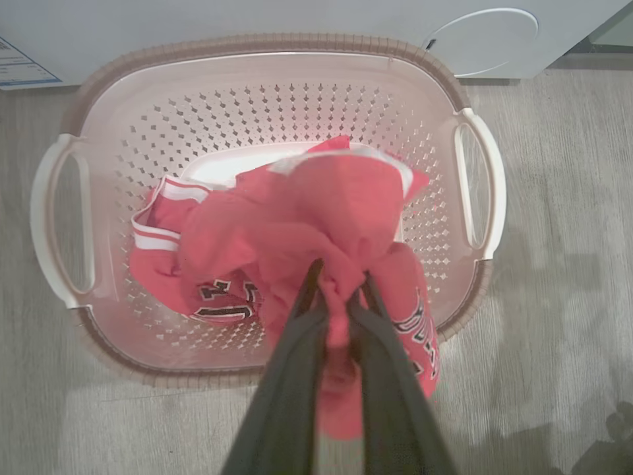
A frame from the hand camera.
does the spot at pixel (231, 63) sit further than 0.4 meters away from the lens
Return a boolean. false
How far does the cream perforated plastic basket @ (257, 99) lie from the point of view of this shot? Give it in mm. I'd say 300 millimeters.
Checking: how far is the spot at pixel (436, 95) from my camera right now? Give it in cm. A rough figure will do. Close to 26 centimeters.
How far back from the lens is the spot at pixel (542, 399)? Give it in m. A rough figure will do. 0.38 meters or so.
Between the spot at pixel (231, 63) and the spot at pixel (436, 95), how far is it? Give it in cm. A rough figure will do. 16 centimeters
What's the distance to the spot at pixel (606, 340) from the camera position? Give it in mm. Estimated at 384 millimeters.
